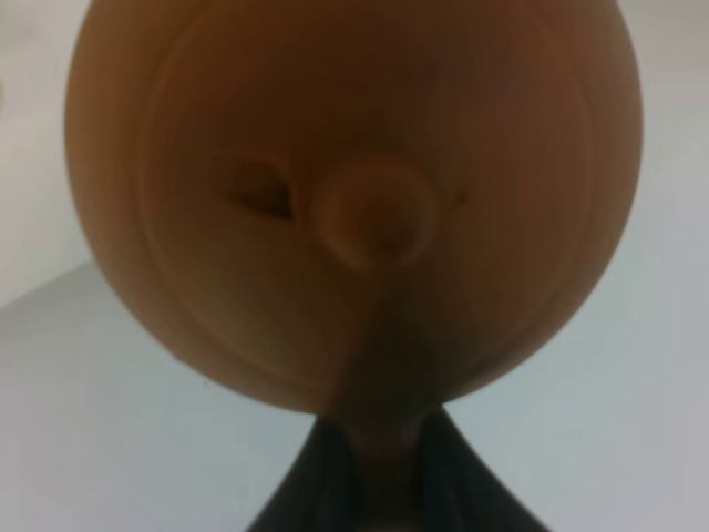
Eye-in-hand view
Is point (191, 491) less than 190 mm away from where the picture was taken? Yes or no?
Answer:
no
Depth reading at point (71, 350)? (in mm)
Answer:
approx. 424 mm
Point (704, 408) closer than 170 mm to the lens? Yes or no?
Answer:
no
Note to self: check how much farther point (94, 498) is from the camera than point (676, 186). (in mm)
Answer:
approx. 68 mm
Check: point (228, 420) nearer than 200 mm to camera? Yes or no?
Answer:
no
I'd like the distance from the camera to point (613, 313). (in mm)
Answer:
approx. 373 mm
how far apart point (191, 491) and point (704, 408)
(in mm)
Answer:
approx. 285 mm
